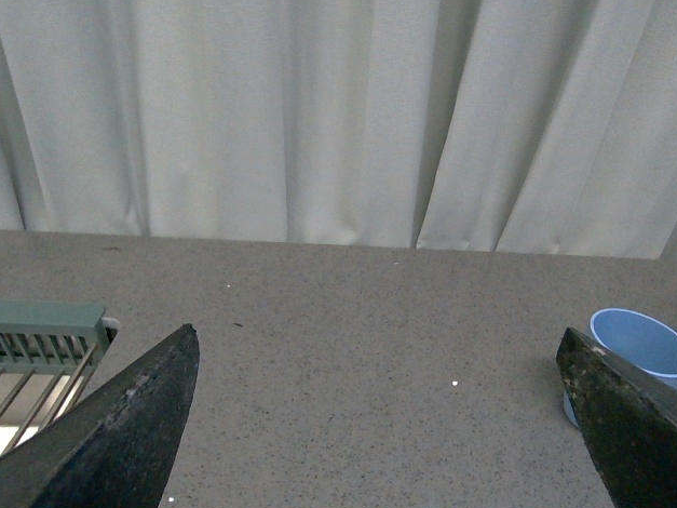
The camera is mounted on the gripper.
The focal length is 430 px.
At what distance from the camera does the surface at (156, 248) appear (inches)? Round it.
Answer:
25 in, roughly.
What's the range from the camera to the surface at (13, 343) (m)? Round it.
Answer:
Approximately 0.48 m.
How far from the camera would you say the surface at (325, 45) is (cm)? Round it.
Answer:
It's roughly 51 cm from the lens.
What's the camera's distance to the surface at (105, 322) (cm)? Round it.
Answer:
I'd estimate 49 cm.
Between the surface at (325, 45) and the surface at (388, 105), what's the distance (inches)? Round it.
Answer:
Approximately 4 in.
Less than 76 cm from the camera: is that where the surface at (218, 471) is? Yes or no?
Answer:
Yes
